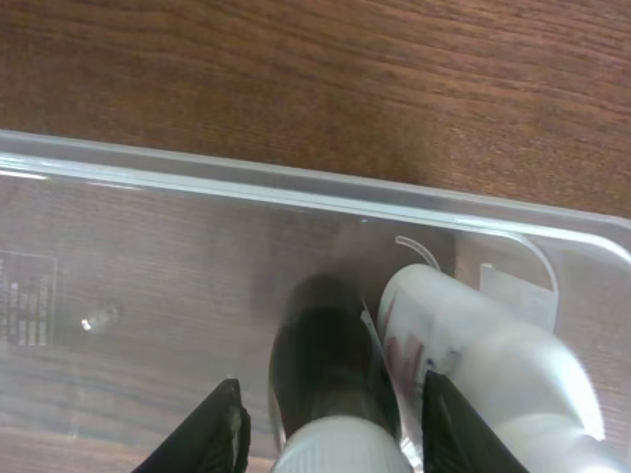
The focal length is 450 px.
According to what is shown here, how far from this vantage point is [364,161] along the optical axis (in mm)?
185

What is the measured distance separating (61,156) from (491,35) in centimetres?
18.1

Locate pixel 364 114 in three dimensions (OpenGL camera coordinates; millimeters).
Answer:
(20, 50, -183)

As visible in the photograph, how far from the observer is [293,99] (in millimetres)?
182

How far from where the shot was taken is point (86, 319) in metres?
0.190

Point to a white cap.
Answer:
(343, 458)

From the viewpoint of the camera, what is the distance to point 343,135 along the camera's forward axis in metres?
0.184

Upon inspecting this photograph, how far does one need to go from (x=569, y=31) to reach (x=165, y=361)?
0.215m

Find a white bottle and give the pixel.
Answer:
[483, 347]

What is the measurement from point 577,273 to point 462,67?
99 mm

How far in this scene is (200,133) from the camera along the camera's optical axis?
0.183 m

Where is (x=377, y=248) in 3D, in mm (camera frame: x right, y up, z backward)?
(26, -5, -188)

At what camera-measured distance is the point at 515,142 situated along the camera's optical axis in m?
0.184

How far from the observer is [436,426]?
0.077m

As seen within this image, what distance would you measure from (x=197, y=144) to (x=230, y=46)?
0.042 metres

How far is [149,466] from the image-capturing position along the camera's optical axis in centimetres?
6.1
